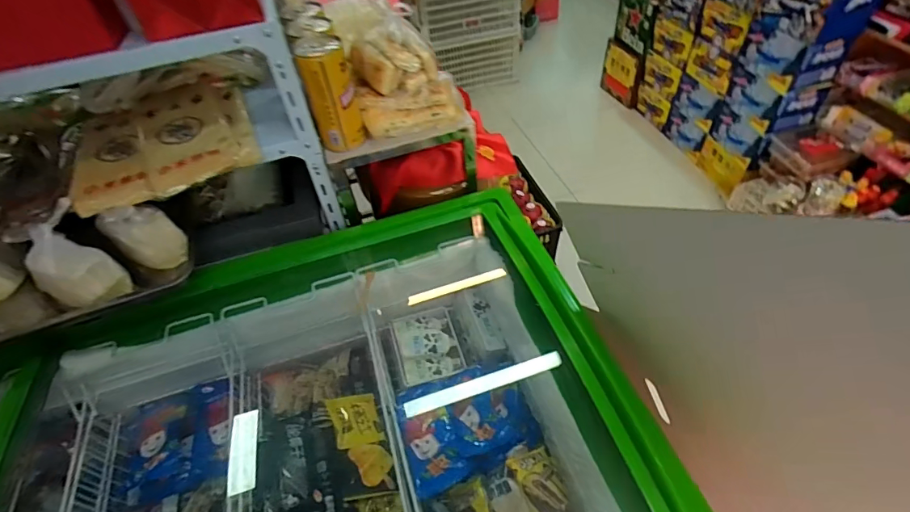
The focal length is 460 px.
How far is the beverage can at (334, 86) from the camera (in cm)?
84.8
